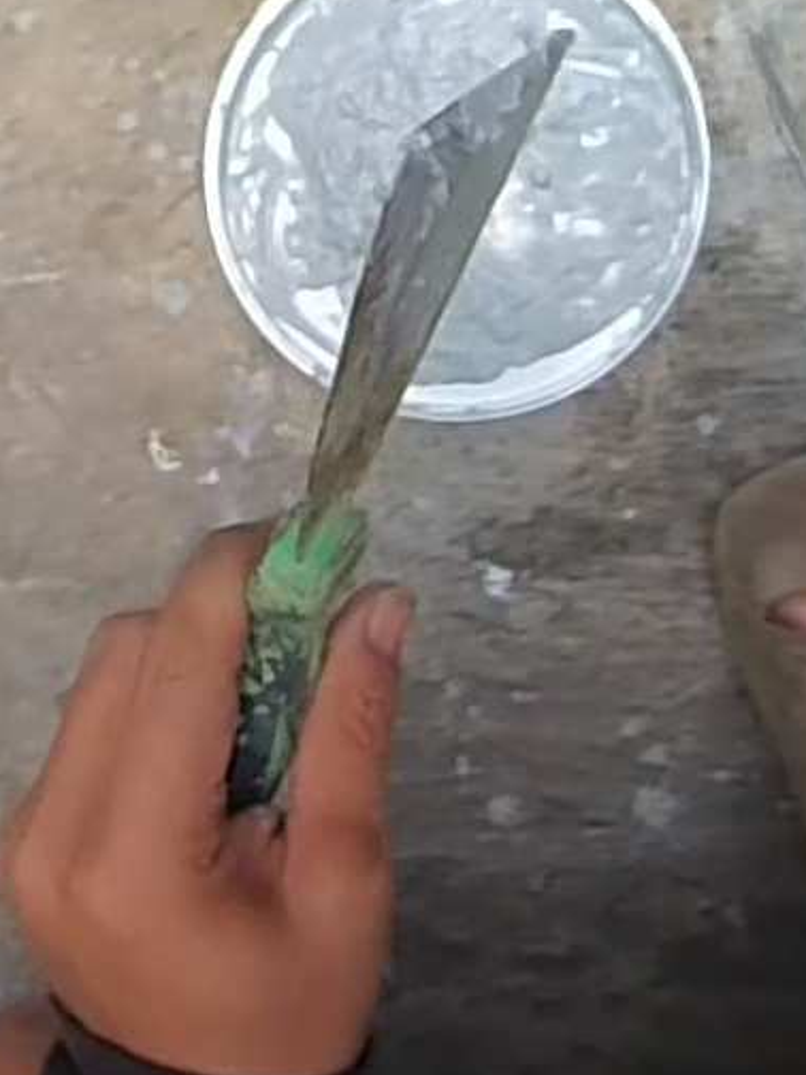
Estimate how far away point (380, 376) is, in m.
0.261
